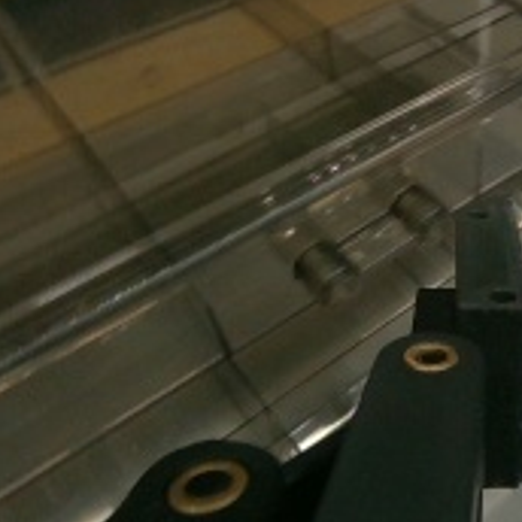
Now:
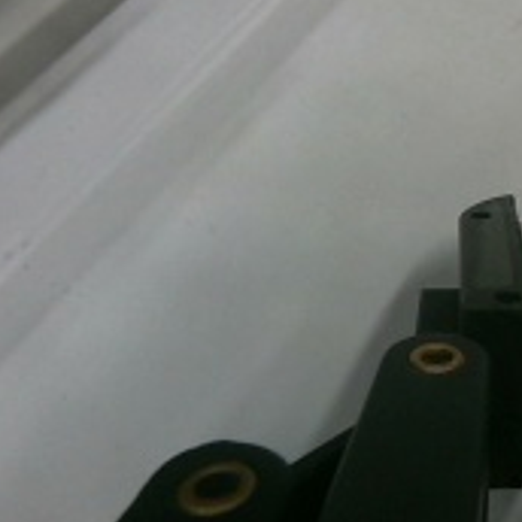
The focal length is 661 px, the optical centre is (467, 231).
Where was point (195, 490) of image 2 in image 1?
on the gripper
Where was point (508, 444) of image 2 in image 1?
on the gripper
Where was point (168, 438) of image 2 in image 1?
out of view
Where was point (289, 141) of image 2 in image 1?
out of view
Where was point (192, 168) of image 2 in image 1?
out of view
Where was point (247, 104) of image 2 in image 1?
out of view
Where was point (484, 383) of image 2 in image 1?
on the gripper
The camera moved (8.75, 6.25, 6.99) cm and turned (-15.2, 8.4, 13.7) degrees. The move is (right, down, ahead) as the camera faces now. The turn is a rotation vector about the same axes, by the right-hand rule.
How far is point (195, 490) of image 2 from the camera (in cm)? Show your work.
Same point in image 1: it moves with the camera, so can't triangulate
Estimated depth ≈ 5.8 cm
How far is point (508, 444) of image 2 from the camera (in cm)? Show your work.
Same point in image 1: it moves with the camera, so can't triangulate
Estimated depth ≈ 7.7 cm
